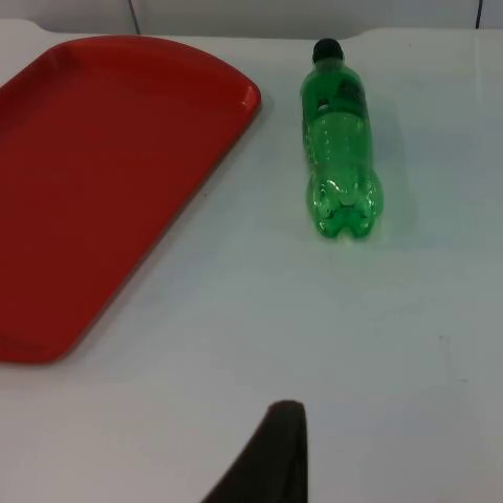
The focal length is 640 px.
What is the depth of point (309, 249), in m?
0.507
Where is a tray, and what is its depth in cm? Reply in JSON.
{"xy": [117, 125], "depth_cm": 62.1}
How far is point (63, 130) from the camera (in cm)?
61.8
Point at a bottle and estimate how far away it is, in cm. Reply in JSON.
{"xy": [346, 199], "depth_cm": 47.8}
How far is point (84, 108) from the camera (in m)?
0.640
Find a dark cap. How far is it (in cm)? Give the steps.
Pixel: (327, 47)
Edges: (313, 51), (340, 48)
Apparent span = √((340 − 313)² + (51 − 48)²) = 27 px
Real span ≈ 2.7 cm
Depth = focal length × real span ÷ apparent span = 640 × 2.7 ÷ 27 = 64.0 cm
